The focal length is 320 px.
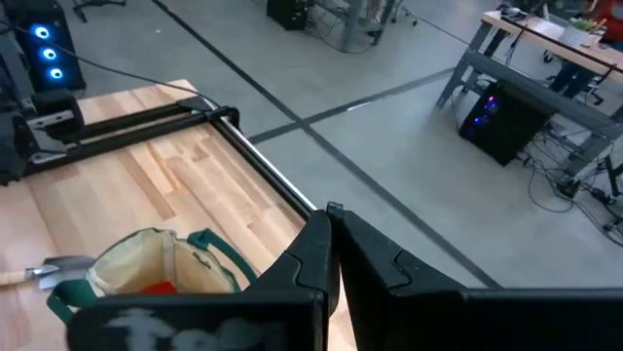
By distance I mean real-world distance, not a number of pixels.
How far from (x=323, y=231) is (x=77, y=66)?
2383 mm

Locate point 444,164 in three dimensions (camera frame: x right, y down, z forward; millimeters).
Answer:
(989, -66, 2330)

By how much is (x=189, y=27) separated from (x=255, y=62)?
784 mm

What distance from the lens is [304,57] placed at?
9.928 ft

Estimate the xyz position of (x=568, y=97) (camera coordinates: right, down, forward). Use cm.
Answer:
(187.8, -54.6, 228.6)

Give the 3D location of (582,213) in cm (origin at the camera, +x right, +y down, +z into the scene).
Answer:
(199.5, 29.1, 229.9)

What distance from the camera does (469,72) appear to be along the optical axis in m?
2.914

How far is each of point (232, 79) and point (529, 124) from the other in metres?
2.231

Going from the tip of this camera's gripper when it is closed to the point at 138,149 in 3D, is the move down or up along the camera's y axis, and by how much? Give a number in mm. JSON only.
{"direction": "up", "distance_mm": 65}

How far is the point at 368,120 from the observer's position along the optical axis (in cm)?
250.5

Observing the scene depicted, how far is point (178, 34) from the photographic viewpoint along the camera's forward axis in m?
2.789

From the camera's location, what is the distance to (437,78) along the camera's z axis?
3.398m

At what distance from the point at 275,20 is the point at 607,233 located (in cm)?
346.3

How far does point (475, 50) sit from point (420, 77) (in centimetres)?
77.4

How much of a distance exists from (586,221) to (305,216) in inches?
101.40

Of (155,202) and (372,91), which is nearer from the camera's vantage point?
(155,202)

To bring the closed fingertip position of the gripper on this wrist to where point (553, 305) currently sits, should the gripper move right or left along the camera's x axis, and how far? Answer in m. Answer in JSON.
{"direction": "right", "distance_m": 0.017}

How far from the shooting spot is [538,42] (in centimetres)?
220.5

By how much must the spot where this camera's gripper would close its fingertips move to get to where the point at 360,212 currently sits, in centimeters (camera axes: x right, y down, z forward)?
(27.7, 20.1, 169.5)

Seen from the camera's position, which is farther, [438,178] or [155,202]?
[438,178]

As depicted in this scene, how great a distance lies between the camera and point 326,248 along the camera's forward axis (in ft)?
0.253

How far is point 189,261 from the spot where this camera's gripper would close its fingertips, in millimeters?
323

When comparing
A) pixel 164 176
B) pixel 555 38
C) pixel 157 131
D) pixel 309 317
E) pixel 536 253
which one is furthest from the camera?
pixel 555 38

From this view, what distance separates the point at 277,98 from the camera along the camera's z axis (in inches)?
95.37

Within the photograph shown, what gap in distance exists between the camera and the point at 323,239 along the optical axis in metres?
0.082

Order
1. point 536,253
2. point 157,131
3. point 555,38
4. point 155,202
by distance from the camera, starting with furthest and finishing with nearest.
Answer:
point 555,38
point 536,253
point 157,131
point 155,202

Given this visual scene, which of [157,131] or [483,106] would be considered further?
[483,106]
